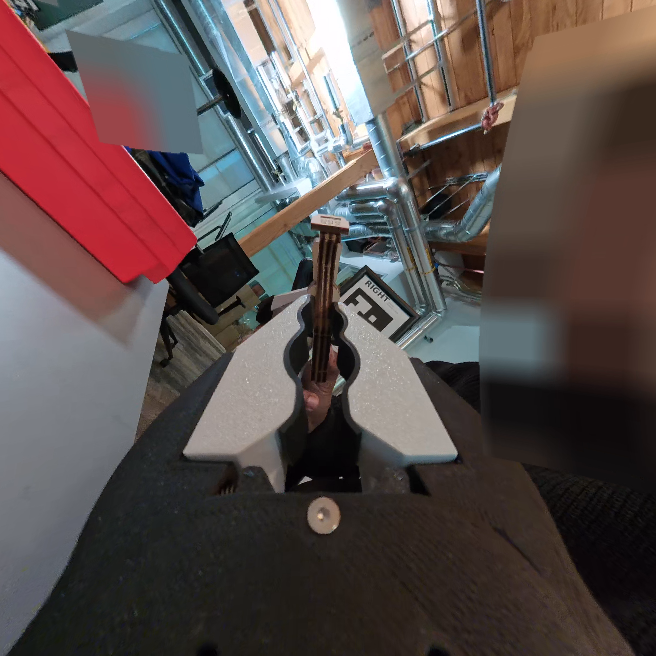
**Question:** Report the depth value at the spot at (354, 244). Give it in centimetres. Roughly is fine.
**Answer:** 453 centimetres

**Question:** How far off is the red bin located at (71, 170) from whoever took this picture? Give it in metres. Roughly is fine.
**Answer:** 0.28 metres

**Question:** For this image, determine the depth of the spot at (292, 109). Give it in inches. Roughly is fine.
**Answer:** 167 inches

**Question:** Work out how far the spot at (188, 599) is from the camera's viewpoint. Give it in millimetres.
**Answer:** 41 millimetres

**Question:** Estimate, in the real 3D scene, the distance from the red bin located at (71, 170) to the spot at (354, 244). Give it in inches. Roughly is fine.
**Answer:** 176 inches

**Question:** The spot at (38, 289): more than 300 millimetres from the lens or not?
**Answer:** No

